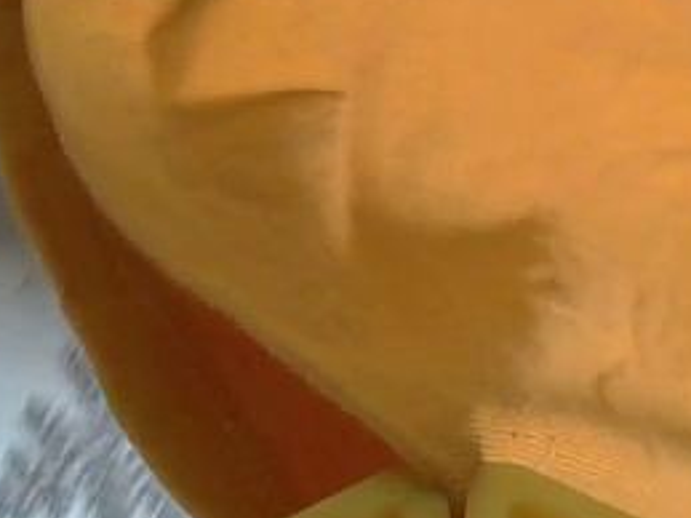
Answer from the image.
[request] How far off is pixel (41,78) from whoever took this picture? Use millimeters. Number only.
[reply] 178
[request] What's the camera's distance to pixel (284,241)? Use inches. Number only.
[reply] 7.1
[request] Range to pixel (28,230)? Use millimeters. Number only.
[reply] 192
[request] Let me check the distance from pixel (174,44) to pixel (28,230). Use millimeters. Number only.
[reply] 42
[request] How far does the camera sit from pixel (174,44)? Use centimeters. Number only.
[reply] 19.1
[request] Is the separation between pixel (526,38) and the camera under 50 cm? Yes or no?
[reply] yes
